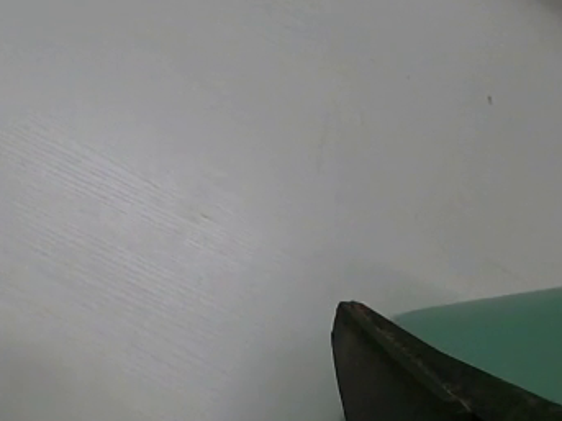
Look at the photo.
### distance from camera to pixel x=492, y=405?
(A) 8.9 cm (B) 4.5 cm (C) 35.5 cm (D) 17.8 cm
(A)

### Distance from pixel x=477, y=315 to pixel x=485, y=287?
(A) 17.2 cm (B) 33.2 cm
(A)

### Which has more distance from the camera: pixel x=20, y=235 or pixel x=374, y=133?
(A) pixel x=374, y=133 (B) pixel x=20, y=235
(A)

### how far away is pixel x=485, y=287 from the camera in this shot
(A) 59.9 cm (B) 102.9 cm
(A)

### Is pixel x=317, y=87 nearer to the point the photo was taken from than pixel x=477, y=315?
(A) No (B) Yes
(A)

